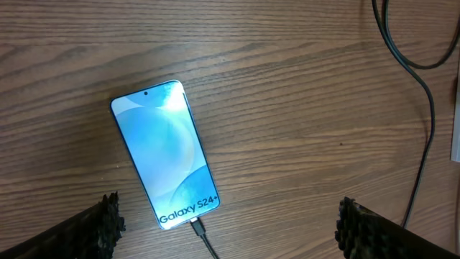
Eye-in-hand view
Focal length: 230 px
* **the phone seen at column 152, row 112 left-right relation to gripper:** left
